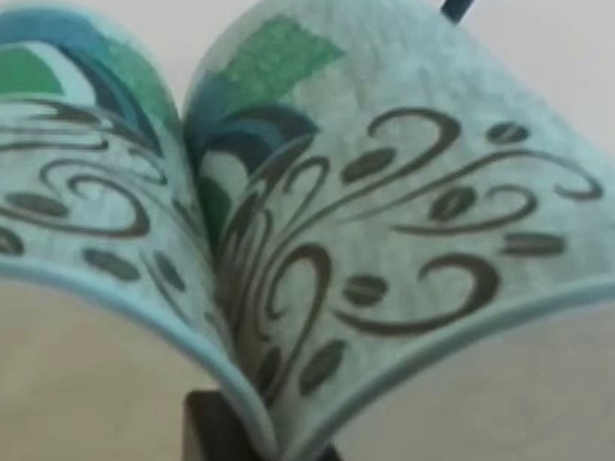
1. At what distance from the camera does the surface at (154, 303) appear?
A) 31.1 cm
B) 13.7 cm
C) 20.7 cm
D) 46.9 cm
B)
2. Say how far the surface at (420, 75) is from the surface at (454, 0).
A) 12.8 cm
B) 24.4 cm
B)
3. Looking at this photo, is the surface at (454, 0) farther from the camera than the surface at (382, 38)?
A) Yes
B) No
A)
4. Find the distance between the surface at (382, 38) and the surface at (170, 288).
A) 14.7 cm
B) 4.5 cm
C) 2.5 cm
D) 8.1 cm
D)
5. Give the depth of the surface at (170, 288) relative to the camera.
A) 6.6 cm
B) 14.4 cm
B)
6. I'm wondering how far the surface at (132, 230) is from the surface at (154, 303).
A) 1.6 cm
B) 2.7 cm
A)
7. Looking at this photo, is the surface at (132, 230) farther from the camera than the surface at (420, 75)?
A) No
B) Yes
A)
